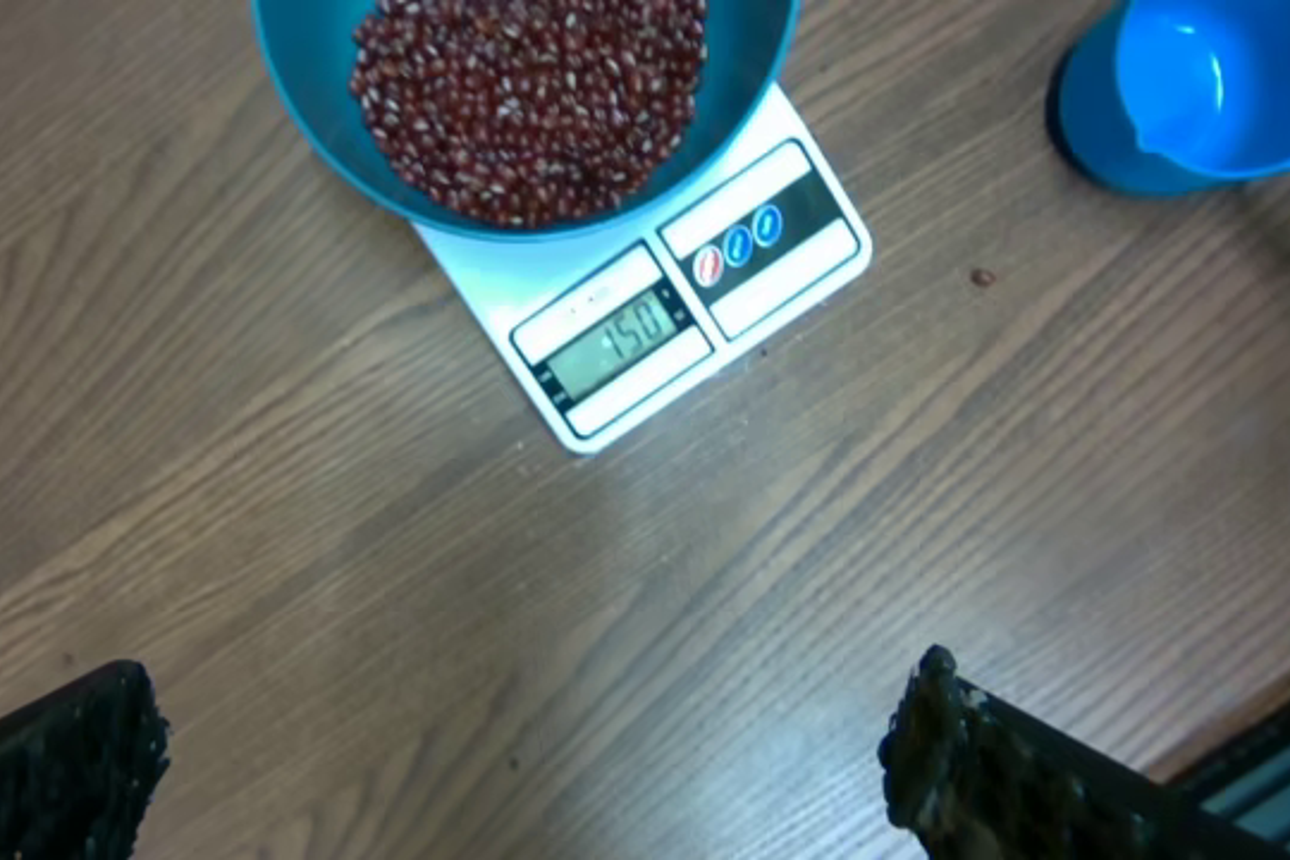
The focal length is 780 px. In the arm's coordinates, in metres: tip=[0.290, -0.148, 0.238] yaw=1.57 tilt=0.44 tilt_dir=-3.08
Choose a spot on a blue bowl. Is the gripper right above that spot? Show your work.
Blue bowl: at (753, 58)
Spot straight below the gripper: (553, 501)
Error right in the image ≈ 0.065 m
Error up in the image ≈ 0.155 m
Image right, in the arm's axes = (cos(yaw), sin(yaw)) = (cos(1.57), sin(1.57)) = (0.001, 1.000)
Image up, in the arm's axes = (-sin(yaw), cos(yaw)) = (-1.000, 0.001)
Move = error right × image right + error up × image up = 0.065 × (0.001, 1.000) + 0.155 × (-1.000, 0.001) = (-0.155, 0.065) m
New position = tip + move = (0.290, -0.148) + (-0.155, 0.065) = (0.135, -0.083) m
Distance to move = √((-0.155)² + 0.065²) = 0.168 m
Lined up (within 0.02 m)? 0.168 ≥ 0.02, so no
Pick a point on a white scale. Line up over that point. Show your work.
White scale: at (619, 311)
Spot straight below the gripper: (553, 501)
Error right in the image ≈ 0.027 m
Error up in the image ≈ 0.081 m
Image right, in the arm's axes = (cos(yaw), sin(yaw)) = (cos(1.57), sin(1.57)) = (0.001, 1.000)
Image up, in the arm's axes = (-sin(yaw), cos(yaw)) = (-1.000, 0.001)
Move = error right × image right + error up × image up = 0.027 × (0.001, 1.000) + 0.081 × (-1.000, 0.001) = (-0.081, 0.027) m
New position = tip + move = (0.290, -0.148) + (-0.081, 0.027) = (0.209, -0.121) m
Distance to move = √((-0.081)² + 0.027²) = 0.085 m
Lined up to begin with (within 0.02 m)? 0.085 ≥ 0.02, so no
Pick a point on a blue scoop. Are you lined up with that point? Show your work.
Blue scoop: at (1183, 72)
Spot straight below the gripper: (553, 501)
Error right in the image ≈ 0.265 m
Error up in the image ≈ 0.186 m
Image right, in the arm's axes = (cos(yaw), sin(yaw)) = (cos(1.57), sin(1.57)) = (0.001, 1.000)
Image up, in the arm's axes = (-sin(yaw), cos(yaw)) = (-1.000, 0.001)
Move = error right × image right + error up × image up = 0.265 × (0.001, 1.000) + 0.186 × (-1.000, 0.001) = (-0.186, 0.265) m
New position = tip + move = (0.290, -0.148) + (-0.186, 0.265) = (0.104, 0.117) m
Distance to move = √((-0.186)² + 0.265²) = 0.324 m
Lined up (within 0.02 m)? 0.324 ≥ 0.02, so no
